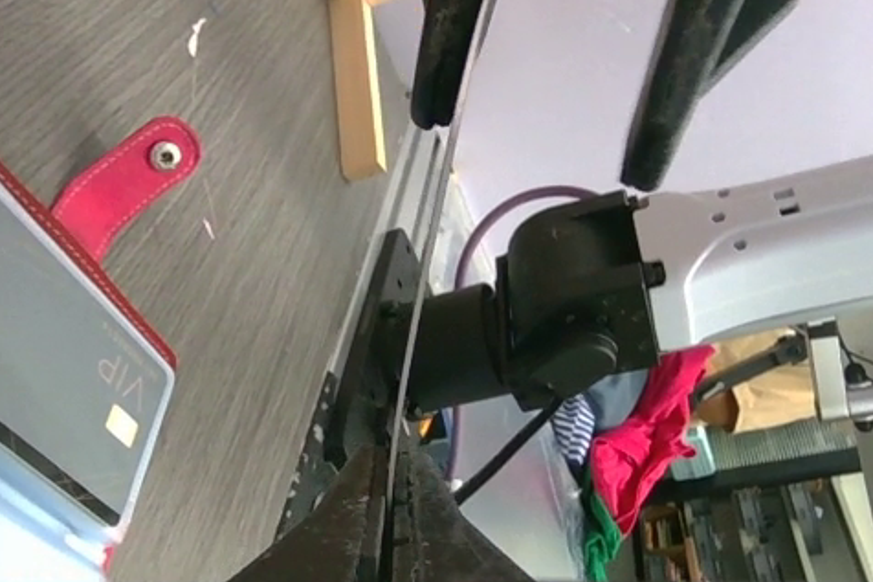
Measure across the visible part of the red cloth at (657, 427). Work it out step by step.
Real size ≈ 19.4 cm
Edge pixels: (603, 498), (707, 362)
Size in pixels = √((707 - 603)² + (498 - 362)²) = 171 px
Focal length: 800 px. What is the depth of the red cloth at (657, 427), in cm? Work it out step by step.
Distance from the camera = focal length · real size / size in pixels = 800 · 19.4 / 171 = 90.8 cm
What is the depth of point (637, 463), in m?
0.920
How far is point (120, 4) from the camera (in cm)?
28.7
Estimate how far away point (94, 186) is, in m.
0.242
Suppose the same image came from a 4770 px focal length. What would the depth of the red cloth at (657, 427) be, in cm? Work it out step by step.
Distance from the camera = focal length · real size / size in pixels = 4770 · 19.4 / 171 = 541.2 cm
